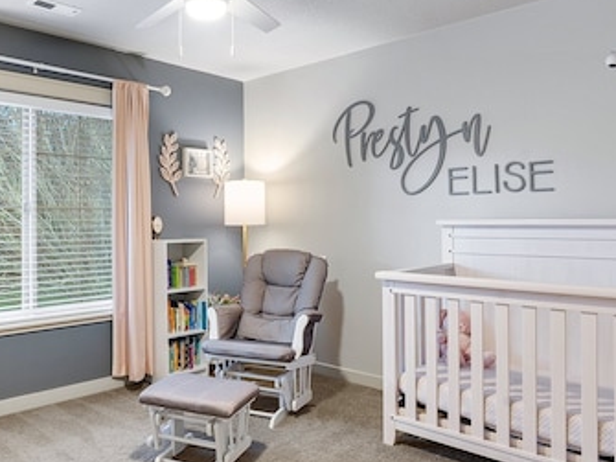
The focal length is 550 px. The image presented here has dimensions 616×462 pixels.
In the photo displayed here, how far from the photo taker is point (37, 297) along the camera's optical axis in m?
3.52

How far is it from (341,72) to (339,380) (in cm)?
240

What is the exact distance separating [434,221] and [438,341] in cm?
115

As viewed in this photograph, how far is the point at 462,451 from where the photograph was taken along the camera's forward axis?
122 inches

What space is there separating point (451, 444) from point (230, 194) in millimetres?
2483

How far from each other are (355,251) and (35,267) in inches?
92.8

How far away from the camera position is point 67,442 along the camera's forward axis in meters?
2.90

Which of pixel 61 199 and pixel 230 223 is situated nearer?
pixel 61 199

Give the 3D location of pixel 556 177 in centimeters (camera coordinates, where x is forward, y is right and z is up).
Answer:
(353, 142, 32)

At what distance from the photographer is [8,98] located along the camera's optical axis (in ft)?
10.8

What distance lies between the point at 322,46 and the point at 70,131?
1.96m

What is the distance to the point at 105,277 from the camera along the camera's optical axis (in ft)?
12.9

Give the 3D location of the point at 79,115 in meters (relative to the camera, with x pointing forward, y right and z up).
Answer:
(3.73, -1.64, 0.84)

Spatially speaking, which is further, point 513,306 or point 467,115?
point 467,115

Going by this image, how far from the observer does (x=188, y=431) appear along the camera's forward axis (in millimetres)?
3159

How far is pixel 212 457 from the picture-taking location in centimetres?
287

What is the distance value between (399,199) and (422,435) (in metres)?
1.70

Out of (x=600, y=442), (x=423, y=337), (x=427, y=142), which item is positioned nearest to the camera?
(x=600, y=442)

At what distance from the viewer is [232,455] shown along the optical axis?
2779 mm

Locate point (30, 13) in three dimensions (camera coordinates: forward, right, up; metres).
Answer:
(3.13, -1.71, 1.34)

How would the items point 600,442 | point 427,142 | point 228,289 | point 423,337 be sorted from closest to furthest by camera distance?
1. point 600,442
2. point 423,337
3. point 427,142
4. point 228,289

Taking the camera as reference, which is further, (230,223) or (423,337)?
(230,223)

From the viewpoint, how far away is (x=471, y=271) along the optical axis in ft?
12.3
